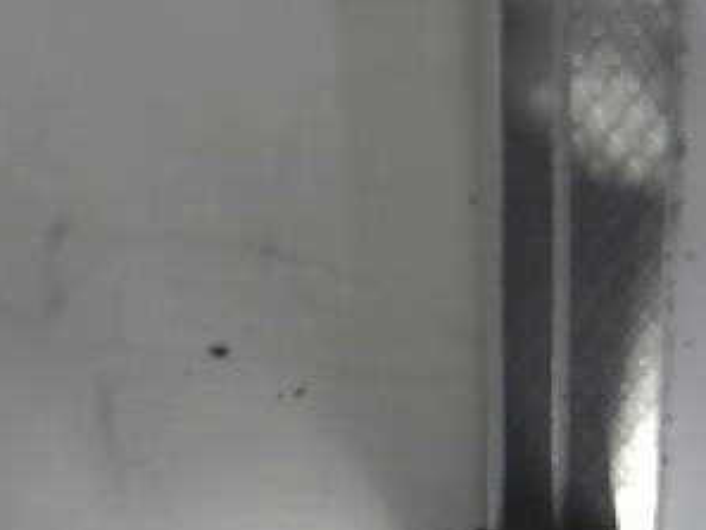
**What depth does the camera see the frame strip @ column 595, row 143 at (meters)?**
0.111 m

**Point column 393, row 196: less than 0.048 m from camera? Return a boolean.**
false

**Compute the depth of point column 312, row 445 in camera coordinates. [meters]**
0.126 m

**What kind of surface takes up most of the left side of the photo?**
A plain, smooth grey surface with marks

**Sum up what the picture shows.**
It is a blurry close view of a marked grey surface beside dark and pale vertical bands, one of which has a mesh-like pattern.

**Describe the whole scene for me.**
A plain grey surface with faint smudges and a few small dark specks fills most of the view. Along the right side there are upright bands, including dark ones and one with a crisscross pattern and bright patches. The picture is somewhat blurry.

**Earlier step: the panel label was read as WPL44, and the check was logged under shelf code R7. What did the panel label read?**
The panel label read WPL44.

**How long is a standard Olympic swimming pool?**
A standard Olympic swimming pool is 50 metres long.

**distance the frame strip @ column 595, row 143 and point column 300, row 407
[meters]**
0.041 m

